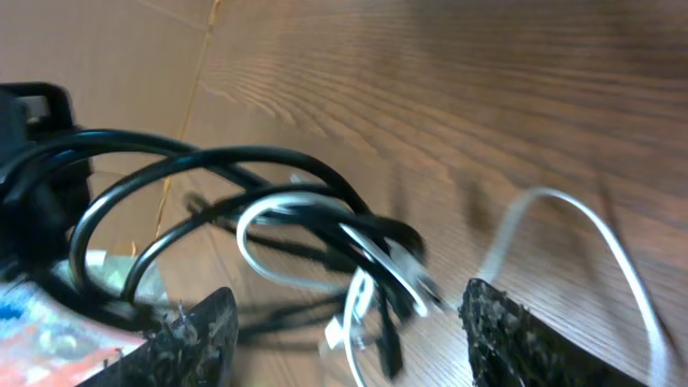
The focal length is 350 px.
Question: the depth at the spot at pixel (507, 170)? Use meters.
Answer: 0.233 meters

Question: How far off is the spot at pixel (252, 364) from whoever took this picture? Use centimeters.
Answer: 44.7 centimeters

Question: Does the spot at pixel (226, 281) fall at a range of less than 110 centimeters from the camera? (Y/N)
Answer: Y

